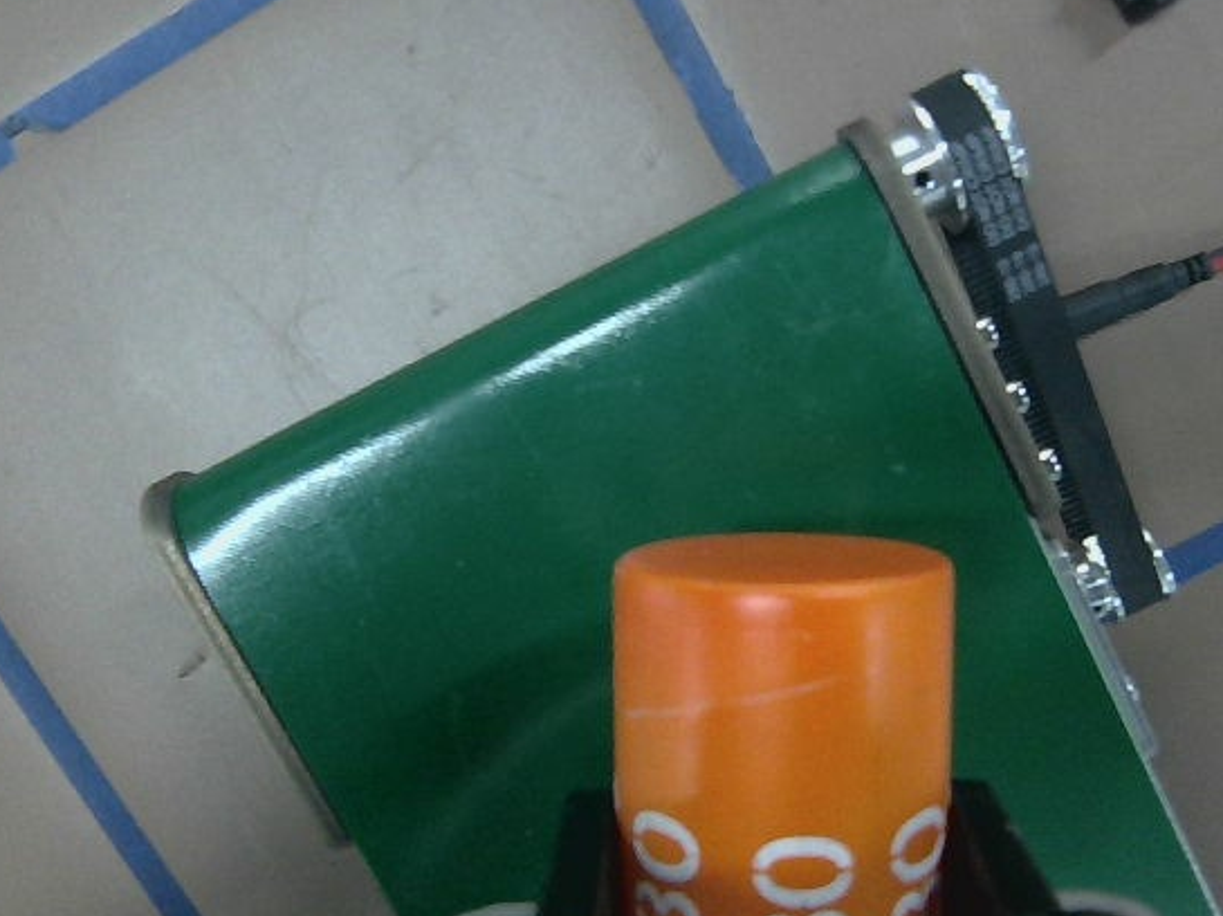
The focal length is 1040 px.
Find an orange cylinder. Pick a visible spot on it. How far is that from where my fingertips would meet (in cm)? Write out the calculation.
Where the fingertips would meet: at (773, 844), depth ≈ 16.0 cm
Orange cylinder: at (784, 658), depth ≈ 12.9 cm
Forward = object depth - fingertip depth = 12.9 - 16.0 = -3.1 cm
Right of the fingertips ≈ -0.1 cm
Down from the fingertips ≈ -3.4 cm
Total distance = sqrt(forward^2 + right^2 + down^2) = sqrt((-3.1)^2 + (-0.1)^2 + (-3.4)^2) = 4.6 cm
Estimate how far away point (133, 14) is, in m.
0.258
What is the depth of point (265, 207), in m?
0.264
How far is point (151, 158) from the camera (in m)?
0.263
